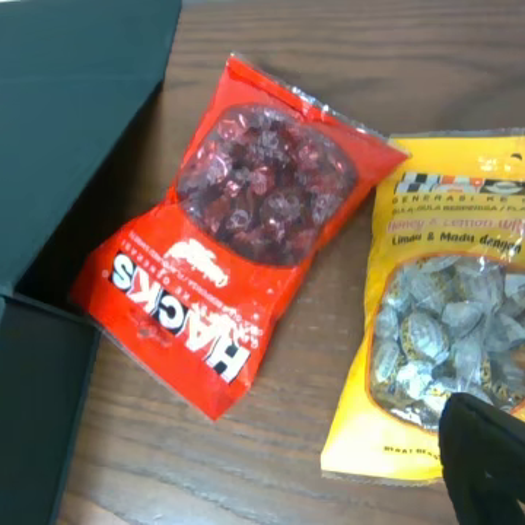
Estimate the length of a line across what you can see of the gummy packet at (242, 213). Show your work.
Actual span ≈ 16.3 cm
Opposite edges: (141, 363), (318, 103)
Apparent span = √((318 − 141)² + (363 − 103)²) = 315 px
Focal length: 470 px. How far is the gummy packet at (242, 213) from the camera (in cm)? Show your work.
Distance from the camera = focal length × actual span / apparent span = 470 × 16.3 / 315 = 24.3 cm
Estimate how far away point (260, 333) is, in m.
0.222
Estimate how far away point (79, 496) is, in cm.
25.1
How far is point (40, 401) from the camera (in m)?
0.231
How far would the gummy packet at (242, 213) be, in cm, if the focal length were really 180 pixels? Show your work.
Distance from the camera = focal length × actual span / apparent span = 180 × 16.3 / 315 = 9.3 cm
